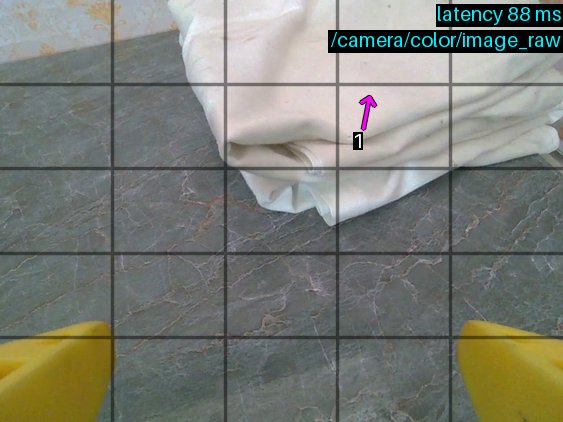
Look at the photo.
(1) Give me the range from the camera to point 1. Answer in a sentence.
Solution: The depth is 18.7 centimetres.
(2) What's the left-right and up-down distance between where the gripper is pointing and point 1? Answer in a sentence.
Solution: Translate 4.6 centimetres to the right and 4.5 centimetres up.
